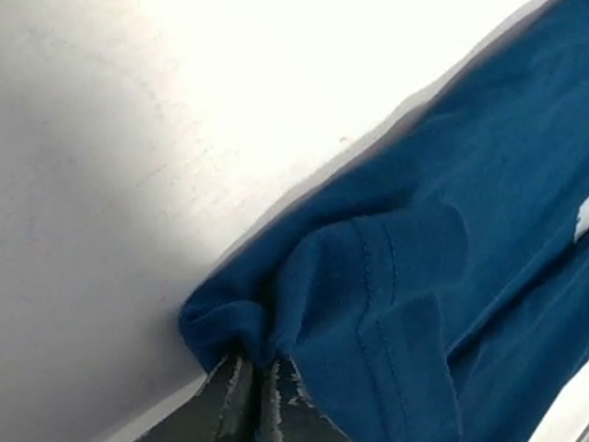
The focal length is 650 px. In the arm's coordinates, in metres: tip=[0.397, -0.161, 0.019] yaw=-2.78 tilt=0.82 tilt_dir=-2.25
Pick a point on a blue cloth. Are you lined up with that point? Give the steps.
Blue cloth: at (439, 288)
Going straight down, the gripper lands at: (233, 342)
Error right in the image ≈ 0.061 m
Error up in the image ≈ -0.002 m
Image right, in the arm's axes = (cos(yaw), sin(yaw)) = (cos(-2.78), sin(-2.78)) = (-0.935, -0.354)
Image up, in the arm's axes = (-sin(yaw), cos(yaw)) = (0.354, -0.935)
Move = error right × image right + error up × image up = 0.061 × (-0.935, -0.354) + (-0.002) × (0.354, -0.935) = (-0.058, -0.020) m
Goal = tip + move = (0.397, -0.161) + (-0.058, -0.020) = (0.339, -0.181) m
Length of the move = √((-0.058)² + (-0.020)²) = 0.061 m
Lined up (within 0.02 m)? 0.061 ≥ 0.02, so no
